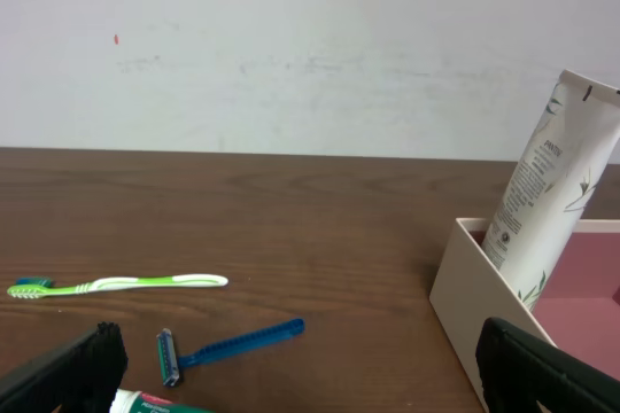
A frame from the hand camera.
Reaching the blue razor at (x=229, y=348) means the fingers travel 4.9 centimeters left, 15.5 centimeters down and 14.1 centimeters forward.
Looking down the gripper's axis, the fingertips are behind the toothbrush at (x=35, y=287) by 19.3 centimeters.
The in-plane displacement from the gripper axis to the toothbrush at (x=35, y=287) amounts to 23.0 centimeters left and 13.7 centimeters down.
